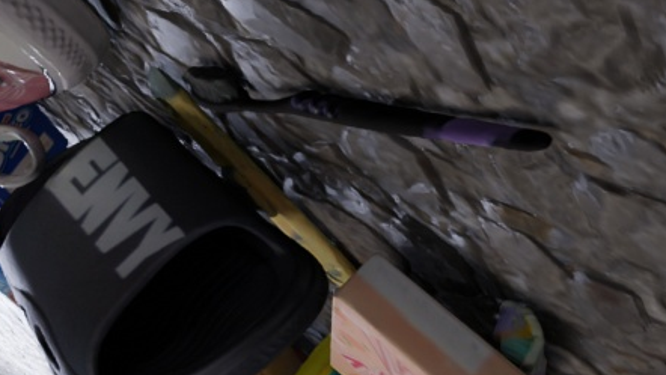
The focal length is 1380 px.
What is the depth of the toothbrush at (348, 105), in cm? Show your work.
Edges: (194, 85), (548, 133)
Physical span across the view ≈ 12.0 cm
Span in pixels = √((548 − 194)² + (133 − 85)²) = 357 px
Distance = focal length × physical span / span in pixels = 1380 × 12.0 / 357 = 46.4 cm
